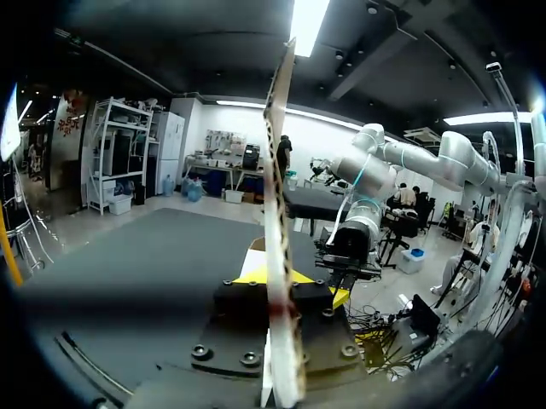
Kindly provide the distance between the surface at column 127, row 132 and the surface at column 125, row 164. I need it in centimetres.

71.0 cm

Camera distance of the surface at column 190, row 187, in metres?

3.613 m

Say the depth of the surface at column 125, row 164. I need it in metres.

2.304 m

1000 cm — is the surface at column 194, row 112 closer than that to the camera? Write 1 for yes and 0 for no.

1

